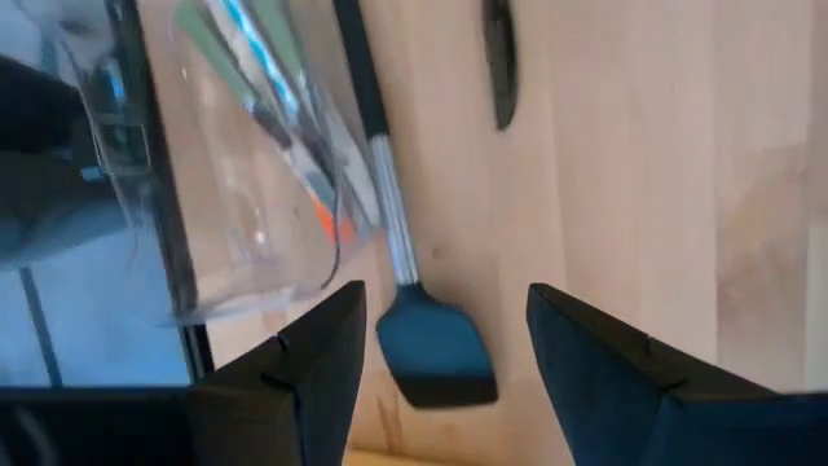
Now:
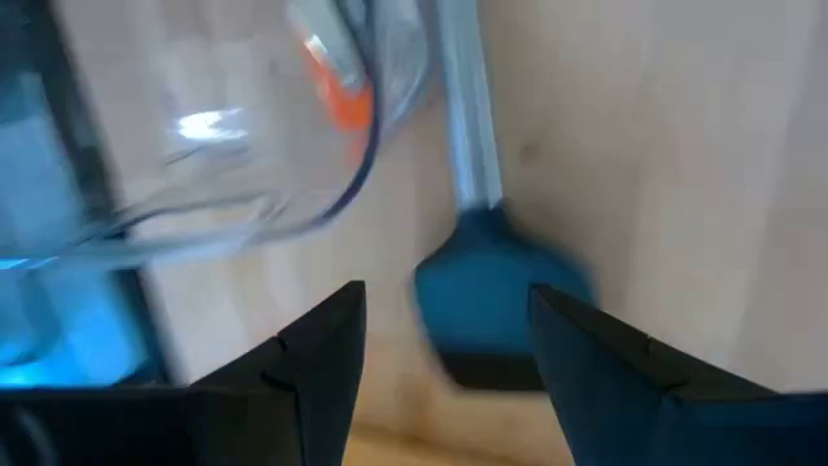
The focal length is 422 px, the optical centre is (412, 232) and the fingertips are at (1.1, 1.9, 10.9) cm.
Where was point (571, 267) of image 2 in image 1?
[471, 323]
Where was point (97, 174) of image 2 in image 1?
[184, 276]
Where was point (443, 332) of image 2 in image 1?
[399, 366]
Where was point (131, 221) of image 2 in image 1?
[206, 306]
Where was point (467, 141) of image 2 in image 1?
[399, 248]
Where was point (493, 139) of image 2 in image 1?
[410, 244]
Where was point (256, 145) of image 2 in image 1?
[284, 255]
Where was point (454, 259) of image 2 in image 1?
[397, 315]
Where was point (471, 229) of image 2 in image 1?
[407, 296]
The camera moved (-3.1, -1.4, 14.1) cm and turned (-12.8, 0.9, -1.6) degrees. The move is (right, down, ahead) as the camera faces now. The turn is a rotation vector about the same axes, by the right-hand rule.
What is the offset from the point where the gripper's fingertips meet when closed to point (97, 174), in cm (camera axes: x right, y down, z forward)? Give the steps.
Match in image 1: (184, 276)
Lens distortion: small
With the camera's turn undone = (184, 276) rotated by (12.8, -0.9, 1.6) degrees = (175, 175)
Disparity in x = 175 − 97 = 78 px
Pixels from centre = 175 − 412 = -237 px
Depth = (focal length × move right − pixels from centre × move ahead) ÷ disparity = (422 × (-3.1) − (-237) × 14.1) ÷ 78 = (-1308.2 − (-3341.7)) ÷ 78 = 2033.5 ÷ 78 = 26.1 cm
Right of the camera ≈ -19.7 cm
Down from the camera ≈ -3.6 cm
From the fingertips = (right, down, depth) − fingertips = (-19.7, -3.6, 26.1) − (1.1, 1.9, 10.9) = (-20.8, -5.5, 15.2) cm
If I closed now, would that point be between the fingertips? no
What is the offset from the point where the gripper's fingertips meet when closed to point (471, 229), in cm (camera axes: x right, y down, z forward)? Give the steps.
Match in image 1: (407, 296)
Lens distortion: small
With the camera's turn undone = (407, 296) rotated by (12.8, -0.9, 1.6) degrees = (400, 201)
Disparity in x = 400 − 471 = -71 px
Pixels from centre = 400 − 412 = -12 px
Depth = (focal length × move right − pixels from centre × move ahead) ÷ disparity = (422 × (-3.1) − (-12) × 14.1) ÷ (-71) = (-1308.2 − (-169.2)) ÷ (-71) = -1139 ÷ (-71) = 16.0 cm
Right of the camera = (x − centre x) × depth ÷ focal length = (471 − 412) × 16.0 ÷ 422 = 2.2 cm
Down from the camera = (y − centre y) × depth ÷ focal length = (229 − 232) × 16.0 ÷ 422 = -0.1 cm
From the fingertips = (right, down, depth) − fingertips = (2.2, -0.1, 16.0) − (1.1, 1.9, 10.9) = (1.1, -2.0, 5.1) cm
If I closed now, would that point be between the fingertips? no
